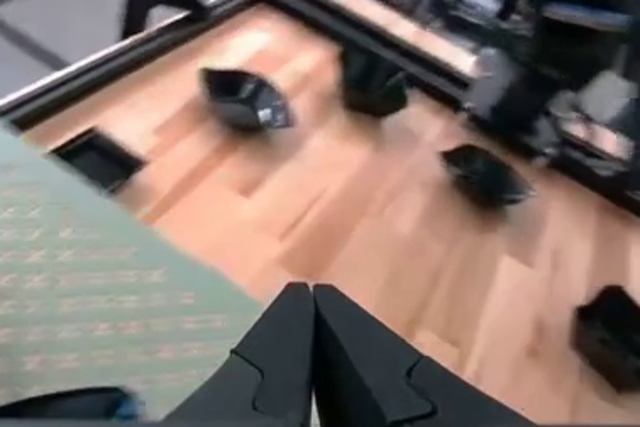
How wide must the gripper open to fit around the wavy black dish near (248,102)? Roughly is fine.
That'd be about 8 centimetres.

Camera-to-wavy black dish near (248,102) range? Roughly is fine.
It's about 55 centimetres away.

how far away is the wavy black dish near (248,102) from the perforated board near (104,312)
Roughly is fine.
Just about 38 centimetres.

Depth estimate for the perforated board near (104,312), please. Roughly is fine.
Approximately 20 centimetres.

